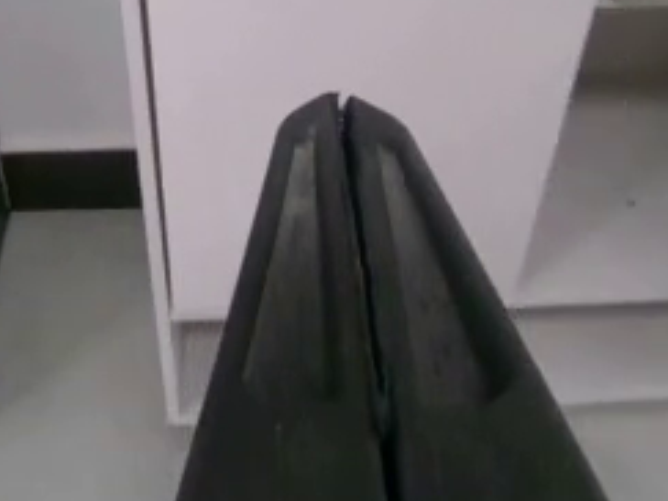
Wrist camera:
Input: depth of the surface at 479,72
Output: Roughly 17.8 inches
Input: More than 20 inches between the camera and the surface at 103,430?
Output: Yes
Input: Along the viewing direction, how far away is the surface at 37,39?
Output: Roughly 26.6 inches
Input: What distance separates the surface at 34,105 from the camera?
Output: Roughly 28.2 inches
